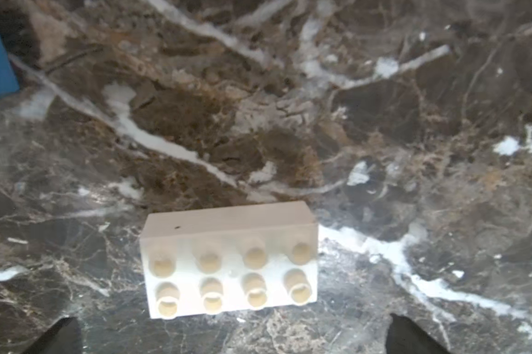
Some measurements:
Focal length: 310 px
lens-to-white lego brick distance (inches) = 4
